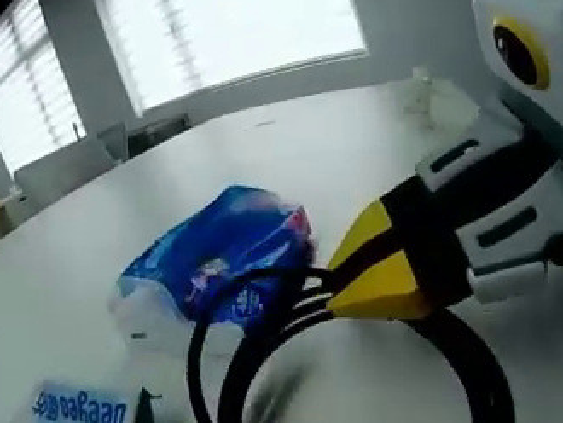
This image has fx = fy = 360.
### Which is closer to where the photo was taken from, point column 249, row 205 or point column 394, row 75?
Point column 249, row 205, by the look of it.

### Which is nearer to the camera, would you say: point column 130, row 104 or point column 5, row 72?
Point column 130, row 104 is in front.

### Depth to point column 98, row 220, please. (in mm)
I'd say 549 millimeters.

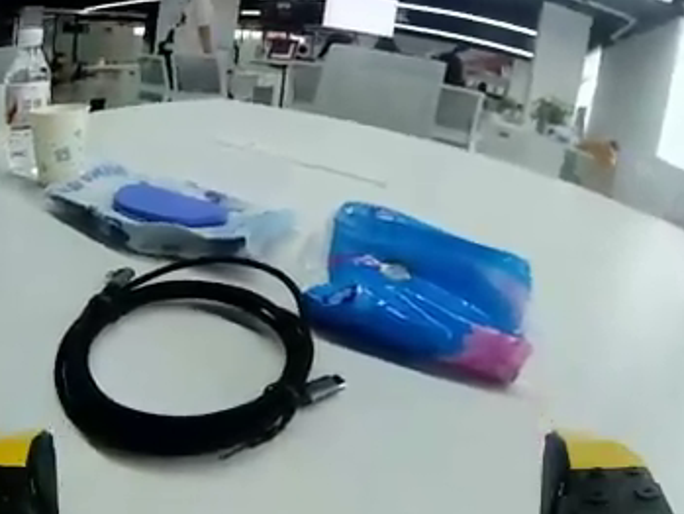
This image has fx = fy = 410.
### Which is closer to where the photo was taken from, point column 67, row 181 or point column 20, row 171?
Point column 67, row 181, by the look of it.

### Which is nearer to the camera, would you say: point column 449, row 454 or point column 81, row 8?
Point column 449, row 454 is in front.

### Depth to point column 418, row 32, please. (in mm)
I'd say 4904 millimeters.

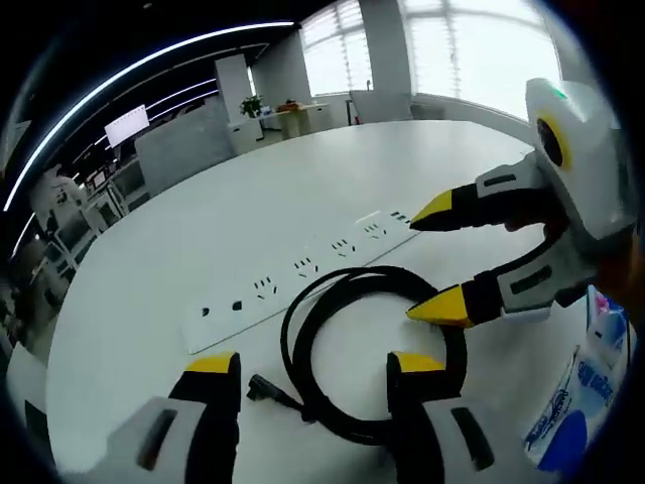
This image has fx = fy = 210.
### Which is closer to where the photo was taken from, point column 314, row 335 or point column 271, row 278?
Point column 314, row 335, by the look of it.

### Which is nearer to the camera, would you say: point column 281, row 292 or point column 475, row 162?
Point column 281, row 292 is in front.

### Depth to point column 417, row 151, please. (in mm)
I'd say 429 millimeters.

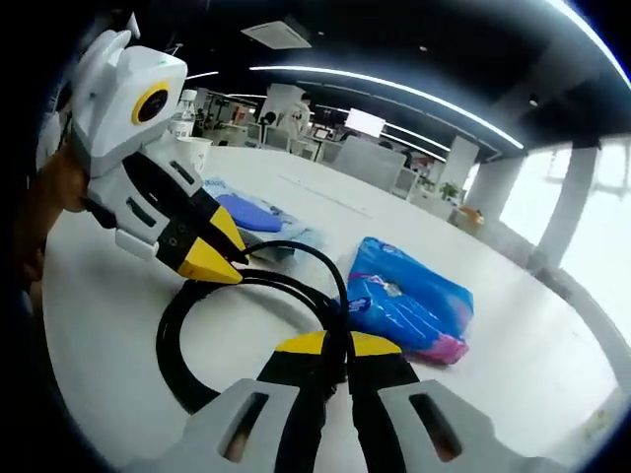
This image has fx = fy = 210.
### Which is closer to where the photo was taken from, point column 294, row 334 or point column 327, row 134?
Point column 294, row 334, by the look of it.

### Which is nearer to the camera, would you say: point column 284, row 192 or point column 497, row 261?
Point column 284, row 192 is in front.

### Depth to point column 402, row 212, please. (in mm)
I'd say 693 millimeters.

